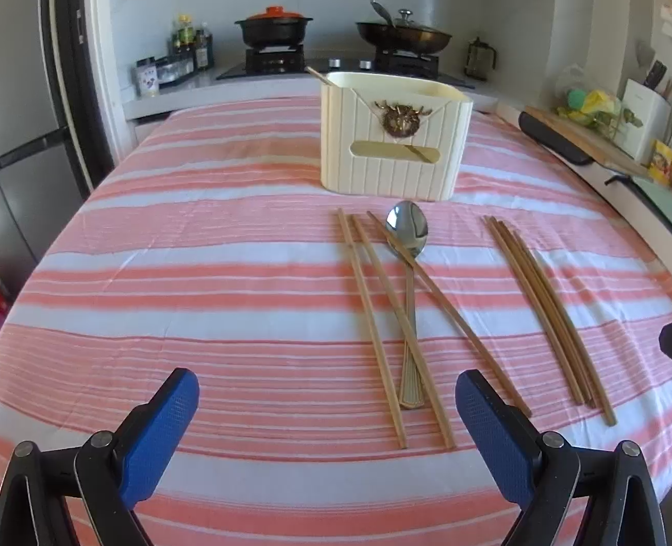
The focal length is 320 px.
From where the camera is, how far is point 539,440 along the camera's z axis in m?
0.06

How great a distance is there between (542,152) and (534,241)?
1.367 ft

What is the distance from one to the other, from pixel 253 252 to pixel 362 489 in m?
0.21

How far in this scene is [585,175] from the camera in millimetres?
461

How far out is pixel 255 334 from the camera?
0.21 m

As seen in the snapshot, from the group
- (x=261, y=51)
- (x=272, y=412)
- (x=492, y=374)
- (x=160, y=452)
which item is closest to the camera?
(x=160, y=452)

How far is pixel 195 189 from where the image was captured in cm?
35.6

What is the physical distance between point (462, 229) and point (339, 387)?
21.8 centimetres

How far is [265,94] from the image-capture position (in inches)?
26.49

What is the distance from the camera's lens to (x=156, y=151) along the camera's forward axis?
457 mm

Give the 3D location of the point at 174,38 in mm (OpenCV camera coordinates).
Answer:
(-575, -863, 810)

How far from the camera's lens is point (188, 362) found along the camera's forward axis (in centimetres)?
19.3

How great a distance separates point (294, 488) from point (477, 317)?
7.13 inches

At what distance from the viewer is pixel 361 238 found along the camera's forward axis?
293 millimetres

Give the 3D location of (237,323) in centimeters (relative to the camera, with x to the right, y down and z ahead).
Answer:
(-7.1, 3.6, 22.0)

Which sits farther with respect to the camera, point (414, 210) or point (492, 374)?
point (414, 210)

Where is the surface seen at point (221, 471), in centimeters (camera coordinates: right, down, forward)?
(-6.2, 10.9, 14.2)

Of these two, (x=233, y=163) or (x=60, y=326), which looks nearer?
(x=60, y=326)

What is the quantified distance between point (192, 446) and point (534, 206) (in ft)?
1.51

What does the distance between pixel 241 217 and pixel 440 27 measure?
1308 millimetres

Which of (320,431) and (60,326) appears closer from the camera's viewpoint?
(320,431)

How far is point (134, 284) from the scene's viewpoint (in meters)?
0.24

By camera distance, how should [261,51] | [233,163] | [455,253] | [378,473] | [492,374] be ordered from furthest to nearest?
1. [261,51]
2. [233,163]
3. [455,253]
4. [492,374]
5. [378,473]
